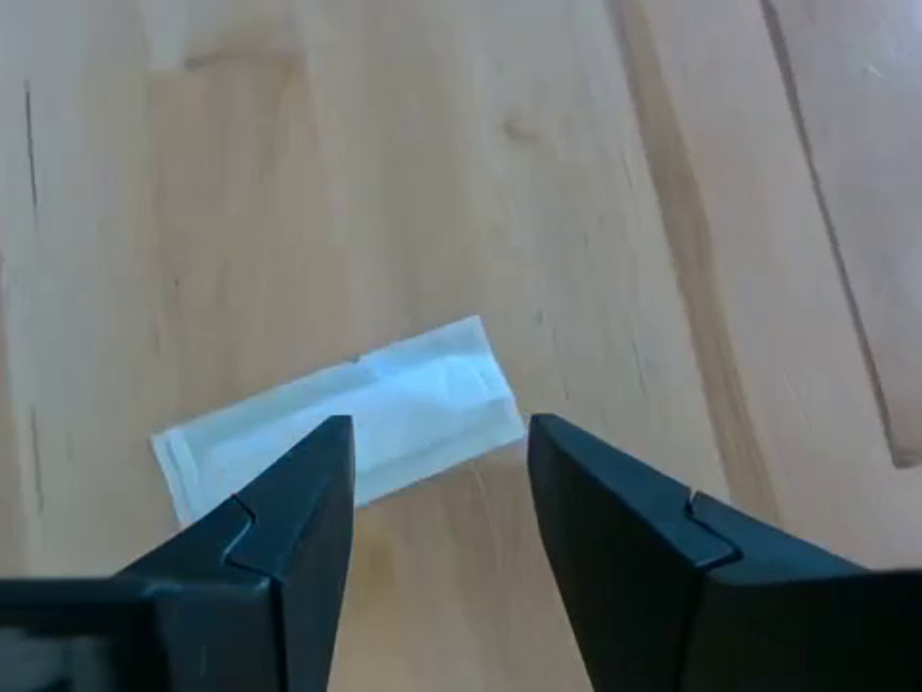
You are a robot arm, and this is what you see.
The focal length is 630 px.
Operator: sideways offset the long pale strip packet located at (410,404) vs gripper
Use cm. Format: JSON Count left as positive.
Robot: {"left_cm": 0.7}
